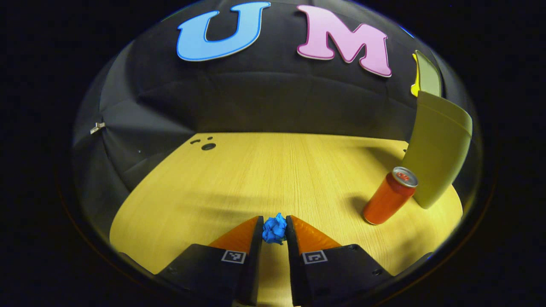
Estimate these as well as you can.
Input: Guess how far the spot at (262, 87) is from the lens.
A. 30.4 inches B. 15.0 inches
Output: B
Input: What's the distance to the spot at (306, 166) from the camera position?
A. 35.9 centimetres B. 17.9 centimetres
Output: A
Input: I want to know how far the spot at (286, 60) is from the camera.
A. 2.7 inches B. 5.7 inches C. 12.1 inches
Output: C
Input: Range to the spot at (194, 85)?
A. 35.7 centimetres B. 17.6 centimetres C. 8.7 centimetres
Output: A
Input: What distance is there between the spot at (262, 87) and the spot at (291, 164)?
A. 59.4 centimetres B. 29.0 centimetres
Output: B
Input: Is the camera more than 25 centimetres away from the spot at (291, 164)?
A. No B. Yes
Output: B
